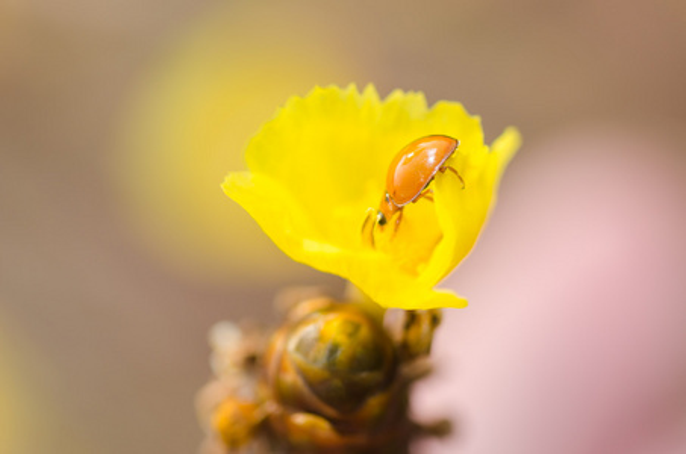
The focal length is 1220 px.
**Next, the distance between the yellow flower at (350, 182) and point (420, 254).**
0.7 centimeters.

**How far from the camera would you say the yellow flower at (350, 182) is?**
6.6 centimeters.

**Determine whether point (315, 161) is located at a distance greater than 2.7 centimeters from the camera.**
Yes.

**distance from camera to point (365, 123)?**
6.5 centimeters.

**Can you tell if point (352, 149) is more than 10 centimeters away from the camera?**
No.

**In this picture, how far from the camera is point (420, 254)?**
6.2 centimeters.

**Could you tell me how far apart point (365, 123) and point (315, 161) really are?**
0.3 centimeters.

